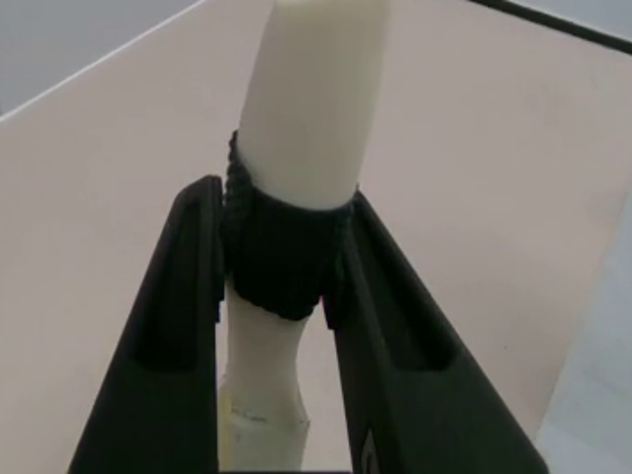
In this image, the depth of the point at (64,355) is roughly 17.7 inches.
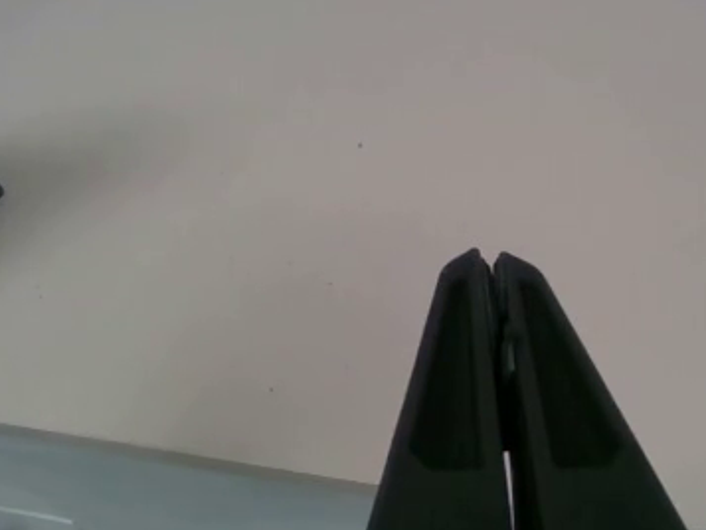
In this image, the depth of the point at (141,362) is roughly 15.5 inches.
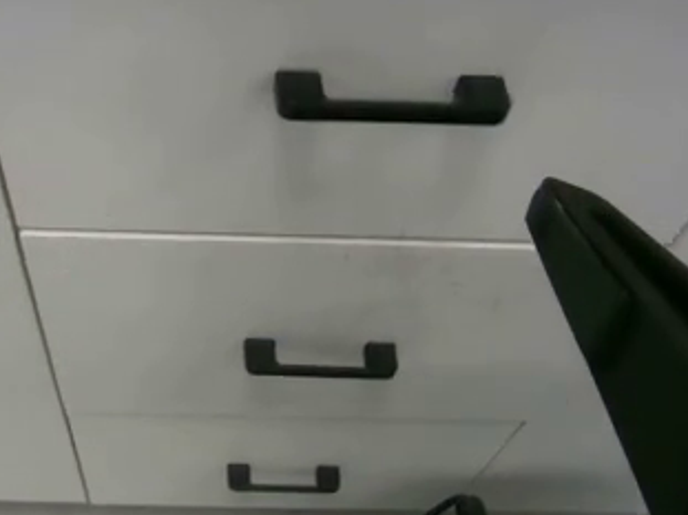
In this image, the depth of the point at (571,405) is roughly 24.2 inches.
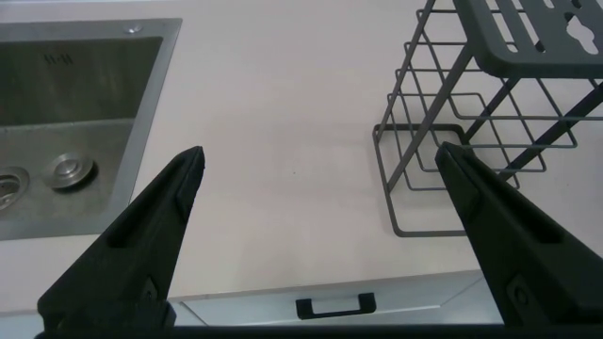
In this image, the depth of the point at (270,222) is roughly 13.2 inches.
